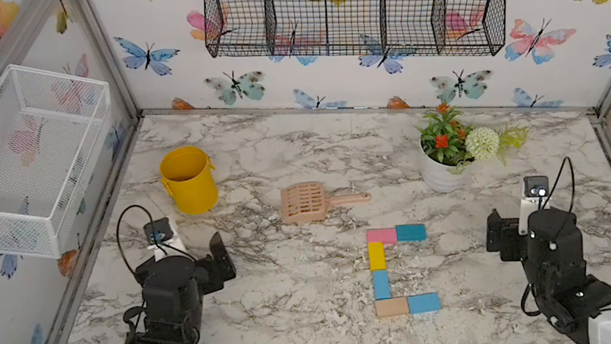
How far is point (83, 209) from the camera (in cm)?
107.8
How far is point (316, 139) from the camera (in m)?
1.18
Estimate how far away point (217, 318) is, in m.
0.91
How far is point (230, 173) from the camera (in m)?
1.12
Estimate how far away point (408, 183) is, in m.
1.10
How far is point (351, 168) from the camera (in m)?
1.13
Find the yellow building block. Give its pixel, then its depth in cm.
(376, 258), 97.2 cm
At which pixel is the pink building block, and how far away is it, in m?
(385, 236), 1.006 m
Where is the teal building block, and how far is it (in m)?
(405, 232), 1.010 m
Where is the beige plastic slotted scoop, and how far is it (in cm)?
(302, 202), 105.0 cm
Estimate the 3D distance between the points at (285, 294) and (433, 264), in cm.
29.2
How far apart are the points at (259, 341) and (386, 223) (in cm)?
34.0
